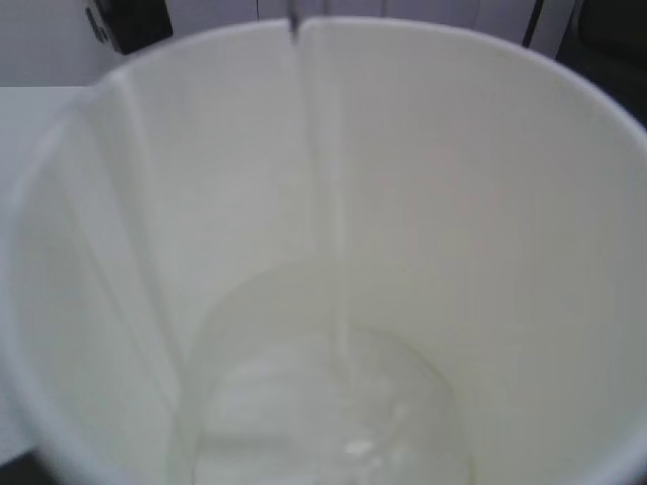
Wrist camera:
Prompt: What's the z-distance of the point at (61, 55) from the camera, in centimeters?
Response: 54.5 centimeters

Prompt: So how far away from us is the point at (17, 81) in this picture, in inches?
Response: 22.1 inches

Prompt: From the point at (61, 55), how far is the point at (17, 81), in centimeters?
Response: 6.4 centimeters

